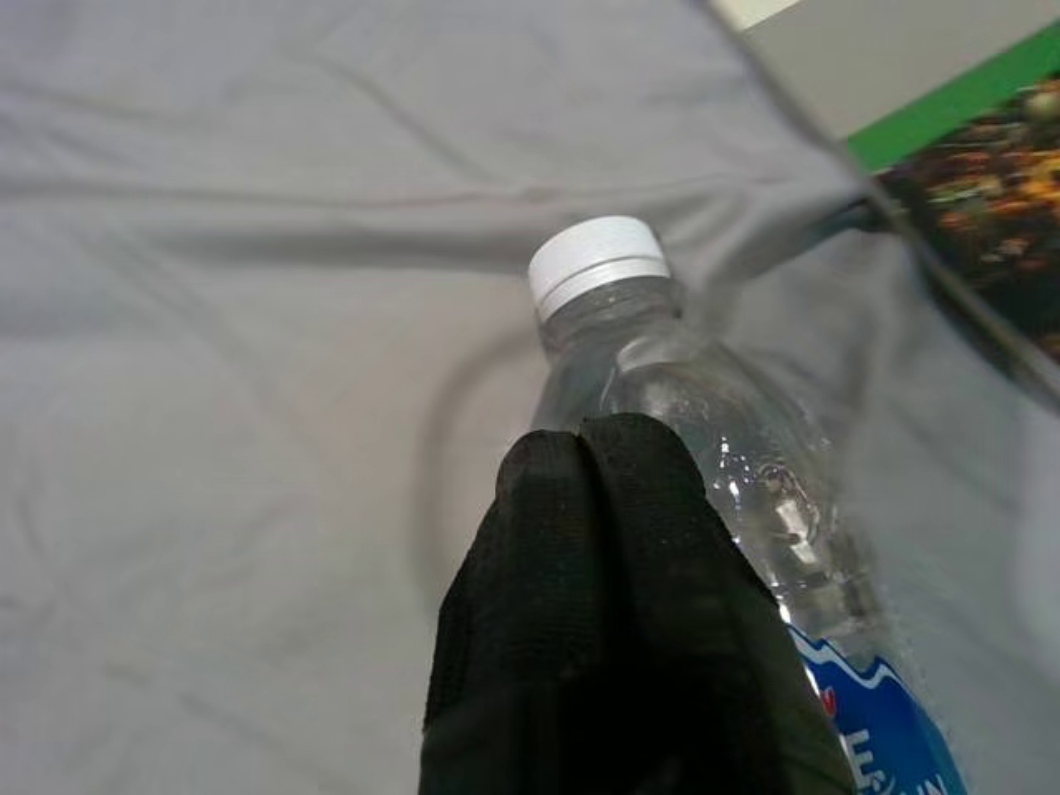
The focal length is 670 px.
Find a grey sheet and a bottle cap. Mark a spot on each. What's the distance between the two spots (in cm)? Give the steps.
Grey sheet: at (348, 227), depth ≈ 14.5 cm
Bottle cap: at (593, 252), depth ≈ 13.2 cm
Gap in the image plane ≈ 5.3 cm
Depth gap = 14.5 - 13.2 = 1.3 cm
Total distance = √(gap in the image plane² + depth gap²) = √(5.3² + 1.3²) = 5.5 cm
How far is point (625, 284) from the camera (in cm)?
13.0
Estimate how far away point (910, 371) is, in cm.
12.0
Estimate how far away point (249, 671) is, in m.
0.122
